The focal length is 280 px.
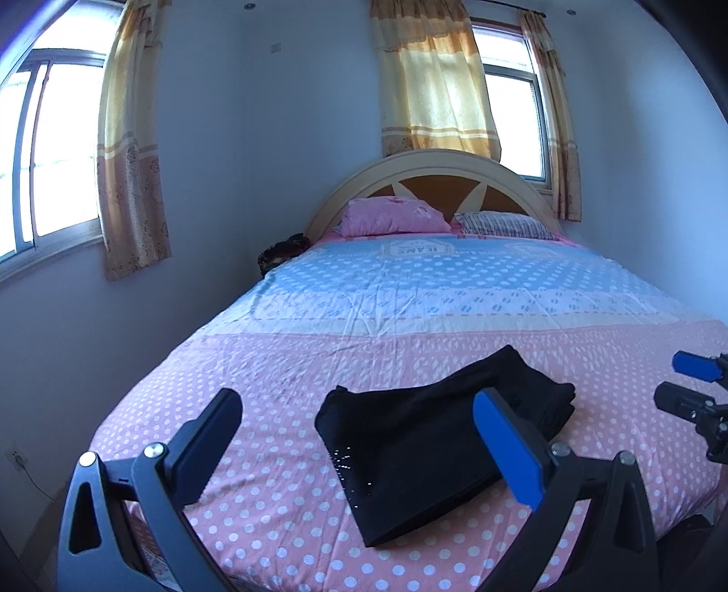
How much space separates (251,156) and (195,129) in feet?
2.079

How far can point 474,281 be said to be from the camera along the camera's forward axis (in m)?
0.736

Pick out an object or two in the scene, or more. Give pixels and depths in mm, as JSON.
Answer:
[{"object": "arched headboard", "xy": [432, 164], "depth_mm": 1647}, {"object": "bed", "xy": [282, 514], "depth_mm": 201}, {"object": "black pants", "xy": [422, 437], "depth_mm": 252}]

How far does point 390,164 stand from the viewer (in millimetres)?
1701

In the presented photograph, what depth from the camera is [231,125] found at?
1.589 metres

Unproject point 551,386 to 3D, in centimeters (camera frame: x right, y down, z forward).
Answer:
(23.4, 9.0, 26.4)

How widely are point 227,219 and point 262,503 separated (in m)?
1.881

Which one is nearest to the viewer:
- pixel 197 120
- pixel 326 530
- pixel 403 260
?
pixel 326 530

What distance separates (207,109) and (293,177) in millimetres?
852

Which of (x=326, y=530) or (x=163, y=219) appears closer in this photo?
(x=326, y=530)

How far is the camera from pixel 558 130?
1.309 meters

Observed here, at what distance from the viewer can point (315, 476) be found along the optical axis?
24.6 cm

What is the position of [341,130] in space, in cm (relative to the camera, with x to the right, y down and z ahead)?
(-9.6, -128.5, 169.7)

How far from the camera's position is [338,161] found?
1.794 metres

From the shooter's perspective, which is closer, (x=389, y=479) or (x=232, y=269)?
(x=389, y=479)

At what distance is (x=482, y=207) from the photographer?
1702 millimetres

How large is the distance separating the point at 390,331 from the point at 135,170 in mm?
1211

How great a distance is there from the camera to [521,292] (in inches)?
25.13
